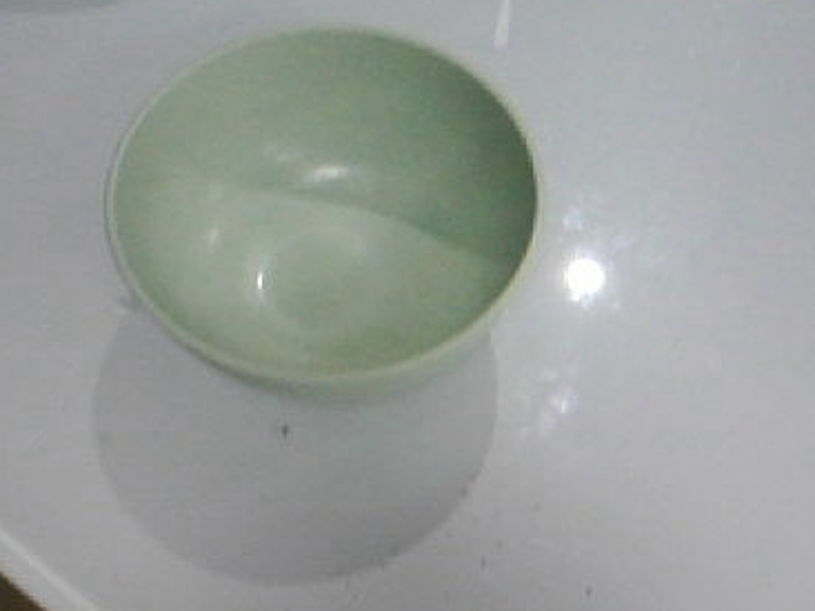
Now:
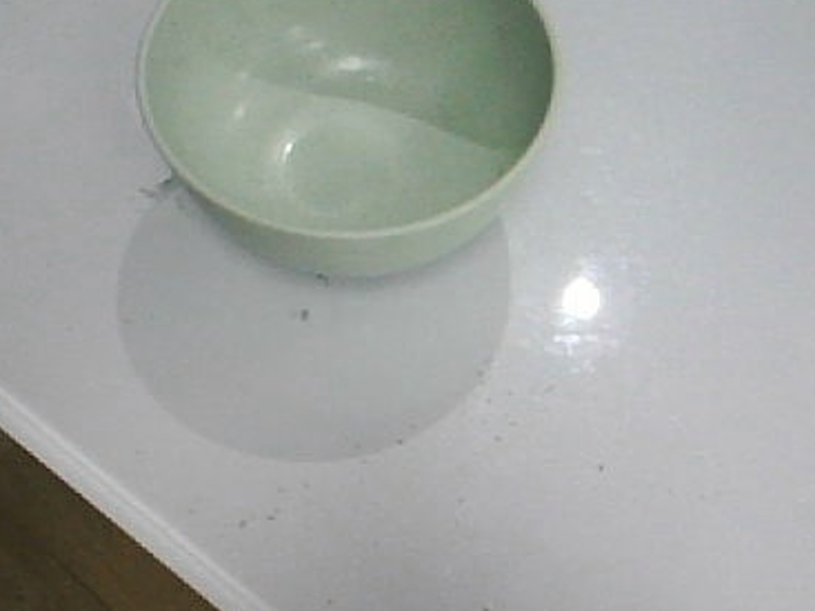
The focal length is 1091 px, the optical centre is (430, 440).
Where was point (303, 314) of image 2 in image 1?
[283, 430]
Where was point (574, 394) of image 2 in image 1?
[559, 517]
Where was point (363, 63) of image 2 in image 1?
[342, 170]
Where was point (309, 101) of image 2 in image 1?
[288, 204]
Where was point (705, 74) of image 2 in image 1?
[695, 164]
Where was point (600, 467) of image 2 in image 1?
[586, 597]
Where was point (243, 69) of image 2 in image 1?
[219, 180]
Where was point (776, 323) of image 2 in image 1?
[766, 437]
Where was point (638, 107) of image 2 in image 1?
[626, 202]
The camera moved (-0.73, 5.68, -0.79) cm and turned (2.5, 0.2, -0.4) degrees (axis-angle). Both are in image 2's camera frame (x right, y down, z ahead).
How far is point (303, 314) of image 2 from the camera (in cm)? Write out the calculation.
In image 1: (283, 430)
Lens distortion: small
Without the rotation = (283, 430) rotated by (-2.5, -0.2, 0.4) degrees = (279, 477)
Parallax in y = 477 − 314 = 163 px
Pixels from centre = 477 − 440 = 37 px
Depth = (focal length × move down − pixels from centre × move ahead) ÷ parallax = (1091 × 5.68 − 37 × (-0.79)) ÷ 163 = (6196.88 − (-29.23)) ÷ 163 = 6226.11 ÷ 163 = 38.2 cm
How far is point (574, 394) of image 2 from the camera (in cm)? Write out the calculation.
In image 1: (559, 517)
Lens distortion: small
Without the rotation = (559, 517) rotated by (-2.5, -0.2, 0.4) degrees = (555, 566)
Parallax in y = 566 − 394 = 172 px
Pixels from centre = 566 − 440 = 126 px
Depth = (focal length × move down − pixels from centre × move ahead) ÷ parallax = (1091 × 5.68 − 126 × (-0.79)) ÷ 172 = (6196.88 − (-99.54)) ÷ 172 = 6296.42 ÷ 172 = 36.6 cm
